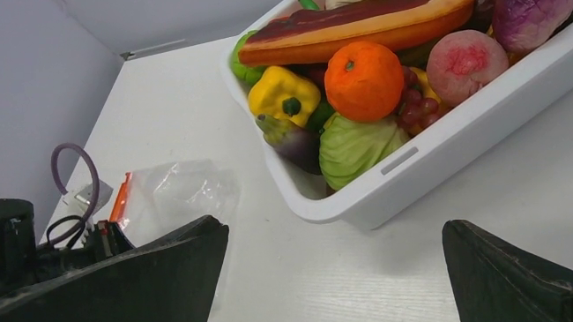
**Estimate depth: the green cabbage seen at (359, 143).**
roughly 366 millimetres

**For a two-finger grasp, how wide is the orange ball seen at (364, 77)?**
roughly 71 millimetres

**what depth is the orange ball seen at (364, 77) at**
roughly 322 millimetres

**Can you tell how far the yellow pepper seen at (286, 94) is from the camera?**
roughly 410 millimetres

